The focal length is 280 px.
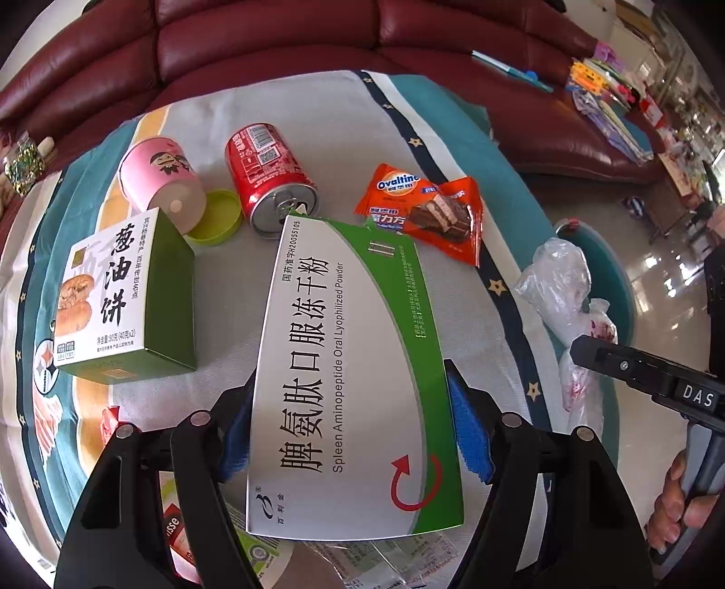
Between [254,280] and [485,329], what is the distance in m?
0.175

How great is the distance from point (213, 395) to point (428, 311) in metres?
0.145

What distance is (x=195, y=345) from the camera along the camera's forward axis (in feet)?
0.563

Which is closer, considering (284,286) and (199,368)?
(284,286)

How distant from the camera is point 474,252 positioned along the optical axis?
0.663 ft

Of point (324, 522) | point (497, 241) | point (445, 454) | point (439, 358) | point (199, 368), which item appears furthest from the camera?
point (497, 241)

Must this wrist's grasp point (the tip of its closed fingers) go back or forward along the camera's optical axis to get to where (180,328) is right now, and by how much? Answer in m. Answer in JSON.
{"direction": "forward", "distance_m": 0.022}

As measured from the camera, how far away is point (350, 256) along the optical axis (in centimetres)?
12.7

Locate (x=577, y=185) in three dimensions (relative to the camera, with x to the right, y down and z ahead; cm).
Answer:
(77.3, -38.1, 68.0)

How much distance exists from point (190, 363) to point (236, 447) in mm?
111

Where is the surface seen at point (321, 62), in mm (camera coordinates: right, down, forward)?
(-83, -580, 512)

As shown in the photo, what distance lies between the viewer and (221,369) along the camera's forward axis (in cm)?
16.8

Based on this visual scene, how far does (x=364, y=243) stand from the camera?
13.5 centimetres

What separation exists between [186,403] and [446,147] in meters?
0.347

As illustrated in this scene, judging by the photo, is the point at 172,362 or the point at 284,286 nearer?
the point at 284,286

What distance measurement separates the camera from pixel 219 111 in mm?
292

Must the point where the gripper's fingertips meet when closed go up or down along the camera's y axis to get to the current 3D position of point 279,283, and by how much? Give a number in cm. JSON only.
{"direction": "up", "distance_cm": 3.9}

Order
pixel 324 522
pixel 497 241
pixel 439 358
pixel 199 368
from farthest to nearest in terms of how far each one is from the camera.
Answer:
pixel 497 241 > pixel 199 368 > pixel 439 358 > pixel 324 522

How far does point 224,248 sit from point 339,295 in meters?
0.139

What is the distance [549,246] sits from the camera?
14.7cm

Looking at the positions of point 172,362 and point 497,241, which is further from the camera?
point 497,241

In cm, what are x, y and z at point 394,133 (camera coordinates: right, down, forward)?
(4.6, -18.2, 27.6)

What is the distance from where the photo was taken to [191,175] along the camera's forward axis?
0.168 meters

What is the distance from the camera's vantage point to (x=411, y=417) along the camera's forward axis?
0.091 metres

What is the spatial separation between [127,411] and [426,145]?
380 mm

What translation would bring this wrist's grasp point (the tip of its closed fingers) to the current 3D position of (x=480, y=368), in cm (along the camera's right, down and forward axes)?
(9.0, 1.7, 4.9)

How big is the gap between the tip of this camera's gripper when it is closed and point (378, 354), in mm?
31
